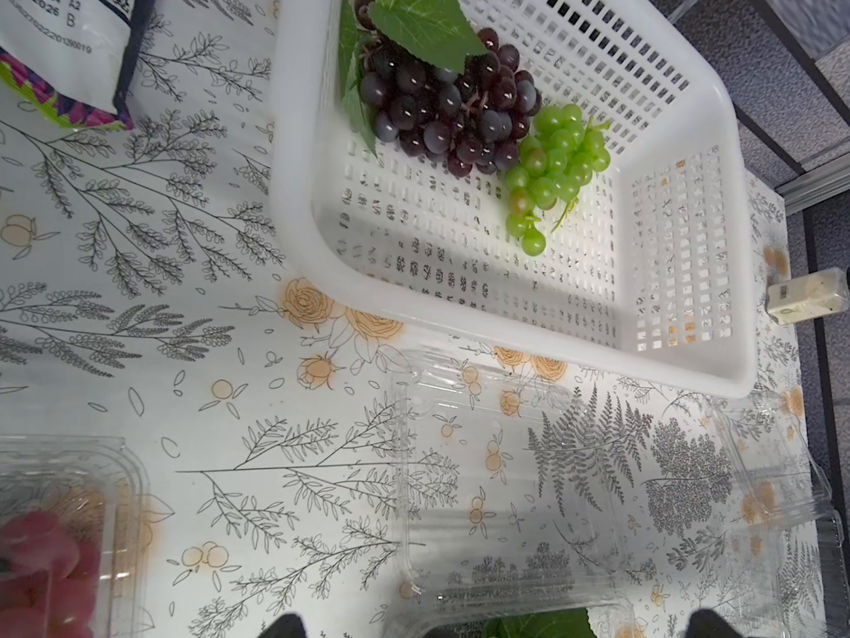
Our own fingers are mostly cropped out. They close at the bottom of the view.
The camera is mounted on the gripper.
gripper translation to the green leaf at <421, 18> = 41 millimeters to the left, then 149 millimeters up, then 259 millimeters forward
the lid at <504, 438> distance along gripper axis = 210 millimeters
side shift to align with the lid at <504, 438> = 10 millimeters to the right
